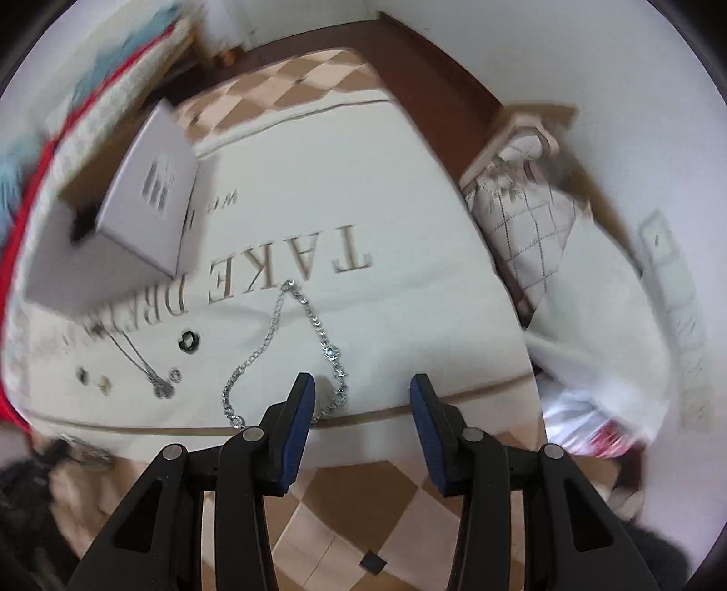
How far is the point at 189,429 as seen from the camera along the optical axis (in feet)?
0.42

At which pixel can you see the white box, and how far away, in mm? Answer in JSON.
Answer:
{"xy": [136, 218], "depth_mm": 116}

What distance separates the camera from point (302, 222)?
15.5cm

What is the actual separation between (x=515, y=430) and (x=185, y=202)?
10.00 inches

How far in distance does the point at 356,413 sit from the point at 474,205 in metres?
0.47

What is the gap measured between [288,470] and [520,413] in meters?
0.11

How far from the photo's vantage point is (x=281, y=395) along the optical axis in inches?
5.13

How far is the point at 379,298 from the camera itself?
0.457ft

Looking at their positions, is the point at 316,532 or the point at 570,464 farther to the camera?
the point at 316,532

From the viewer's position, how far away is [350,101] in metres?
0.19

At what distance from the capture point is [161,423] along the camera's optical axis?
0.13 m

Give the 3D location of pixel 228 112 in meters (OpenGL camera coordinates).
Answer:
(-0.132, 0.194, -0.204)

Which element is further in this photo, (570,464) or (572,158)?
(572,158)

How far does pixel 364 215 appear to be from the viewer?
0.15 metres

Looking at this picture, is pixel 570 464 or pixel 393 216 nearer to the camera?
pixel 570 464

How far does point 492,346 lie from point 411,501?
3.39 inches

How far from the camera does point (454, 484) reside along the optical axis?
6.4 centimetres

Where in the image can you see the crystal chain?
(331, 352)

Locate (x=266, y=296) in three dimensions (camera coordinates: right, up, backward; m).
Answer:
(-0.051, 0.007, -0.145)
